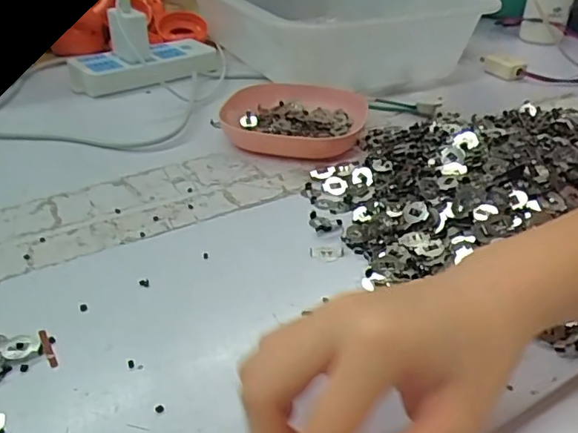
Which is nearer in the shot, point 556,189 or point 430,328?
point 430,328

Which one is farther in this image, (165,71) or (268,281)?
(165,71)

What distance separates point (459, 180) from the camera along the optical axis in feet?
1.270

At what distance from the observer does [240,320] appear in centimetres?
31.0

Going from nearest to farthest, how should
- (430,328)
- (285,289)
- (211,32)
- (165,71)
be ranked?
(430,328) → (285,289) → (165,71) → (211,32)

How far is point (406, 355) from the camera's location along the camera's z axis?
0.184 meters

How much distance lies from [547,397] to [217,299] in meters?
0.186

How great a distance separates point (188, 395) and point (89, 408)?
0.046m

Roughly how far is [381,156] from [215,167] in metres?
0.143

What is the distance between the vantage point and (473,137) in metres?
0.439

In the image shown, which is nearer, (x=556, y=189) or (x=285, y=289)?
(x=285, y=289)

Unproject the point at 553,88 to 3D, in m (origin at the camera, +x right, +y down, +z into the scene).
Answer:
(0.328, -0.158, 0.668)

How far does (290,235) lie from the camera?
15.05 inches

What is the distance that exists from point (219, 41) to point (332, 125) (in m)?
0.304

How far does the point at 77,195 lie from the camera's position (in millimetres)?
424

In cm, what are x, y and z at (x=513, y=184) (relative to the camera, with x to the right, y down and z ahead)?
(15.7, -2.2, 37.7)

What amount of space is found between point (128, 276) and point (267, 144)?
0.190 m

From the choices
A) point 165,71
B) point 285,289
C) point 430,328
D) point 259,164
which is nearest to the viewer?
point 430,328

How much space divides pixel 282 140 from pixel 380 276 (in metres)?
0.172

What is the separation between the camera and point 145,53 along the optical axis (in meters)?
0.657

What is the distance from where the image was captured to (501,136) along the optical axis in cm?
44.2

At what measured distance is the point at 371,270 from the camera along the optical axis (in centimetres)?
34.7

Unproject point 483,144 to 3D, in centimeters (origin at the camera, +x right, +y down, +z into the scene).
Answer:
(15.3, -5.6, 42.6)
